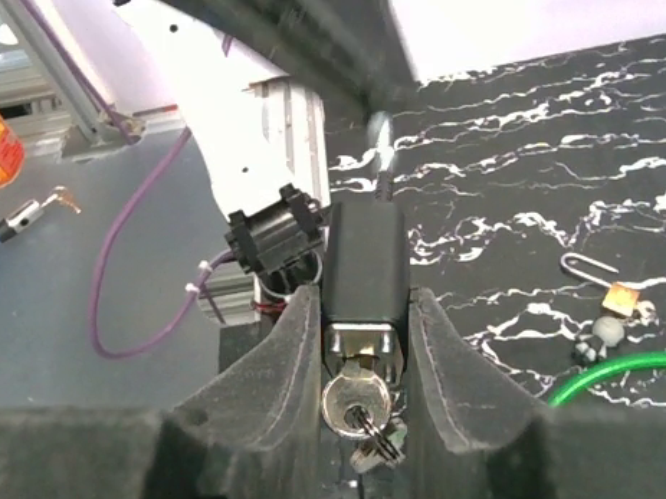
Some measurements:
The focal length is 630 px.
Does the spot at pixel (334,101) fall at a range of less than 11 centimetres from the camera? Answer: no
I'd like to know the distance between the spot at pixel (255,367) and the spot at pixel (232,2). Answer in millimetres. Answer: Straight line: 84 millimetres.
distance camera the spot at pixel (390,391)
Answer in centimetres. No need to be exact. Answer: Estimated at 13 centimetres.
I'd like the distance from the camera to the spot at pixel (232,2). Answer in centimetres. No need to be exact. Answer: I'd estimate 14 centimetres.
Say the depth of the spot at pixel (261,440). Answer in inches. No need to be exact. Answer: 3 inches.
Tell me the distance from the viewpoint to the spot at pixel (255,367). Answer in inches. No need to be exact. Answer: About 4 inches from the camera.
